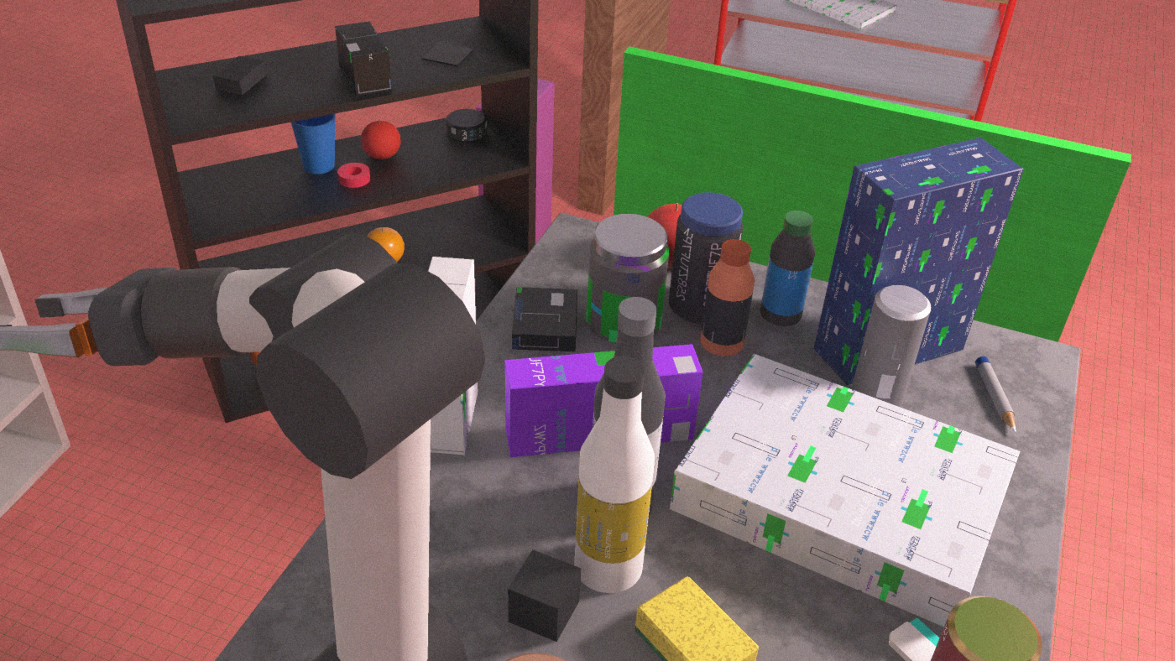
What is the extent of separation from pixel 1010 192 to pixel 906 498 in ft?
1.081

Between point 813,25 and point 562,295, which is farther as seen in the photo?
point 813,25

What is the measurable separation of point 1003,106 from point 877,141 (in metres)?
2.280

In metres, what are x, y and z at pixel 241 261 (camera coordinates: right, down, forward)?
(-0.719, -0.144, 2.349)

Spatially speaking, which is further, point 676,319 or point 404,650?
point 676,319

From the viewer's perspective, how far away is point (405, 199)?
7.165ft

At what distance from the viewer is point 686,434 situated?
3.637 feet

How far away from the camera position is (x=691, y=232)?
1185mm

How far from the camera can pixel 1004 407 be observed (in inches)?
45.29

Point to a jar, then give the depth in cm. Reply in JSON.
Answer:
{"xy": [625, 269], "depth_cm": 115.3}

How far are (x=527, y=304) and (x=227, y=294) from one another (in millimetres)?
506

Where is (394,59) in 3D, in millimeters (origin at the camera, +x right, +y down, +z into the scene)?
(-364, -512, 2138)

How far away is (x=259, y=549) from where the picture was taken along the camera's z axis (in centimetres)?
206.7

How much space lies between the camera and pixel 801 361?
1212 millimetres

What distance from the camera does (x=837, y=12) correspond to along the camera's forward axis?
285.1cm

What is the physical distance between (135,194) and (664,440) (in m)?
2.261

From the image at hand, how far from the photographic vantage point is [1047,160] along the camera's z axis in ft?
4.549

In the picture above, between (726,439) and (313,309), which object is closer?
(313,309)

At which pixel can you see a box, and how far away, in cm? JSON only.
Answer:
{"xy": [847, 486], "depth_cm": 100.4}
